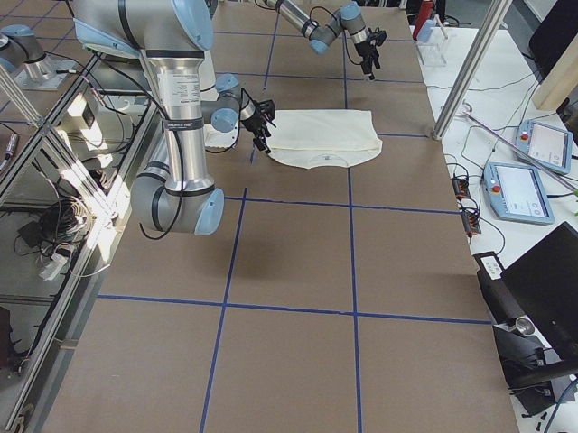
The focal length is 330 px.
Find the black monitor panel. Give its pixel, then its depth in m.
(544, 277), 0.865 m
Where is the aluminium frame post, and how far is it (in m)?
(497, 15), 1.013 m
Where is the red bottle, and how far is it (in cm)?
(424, 13), 198.1 cm
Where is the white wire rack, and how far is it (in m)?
(432, 51), 2.007 m
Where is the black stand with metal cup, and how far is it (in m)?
(537, 380), 0.945 m
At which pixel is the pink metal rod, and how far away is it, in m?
(521, 150), 1.502 m
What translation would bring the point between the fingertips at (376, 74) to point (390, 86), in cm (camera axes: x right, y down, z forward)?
9.9, 1.6, 10.4
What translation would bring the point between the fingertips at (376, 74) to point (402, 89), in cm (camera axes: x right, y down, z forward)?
15.1, 4.0, 8.5
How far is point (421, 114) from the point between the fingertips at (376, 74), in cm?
27.9
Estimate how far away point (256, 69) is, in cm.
173.5
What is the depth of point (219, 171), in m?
1.329
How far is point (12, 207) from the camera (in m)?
2.080
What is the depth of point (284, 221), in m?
1.194
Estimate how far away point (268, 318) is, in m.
0.997
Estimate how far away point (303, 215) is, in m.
1.214
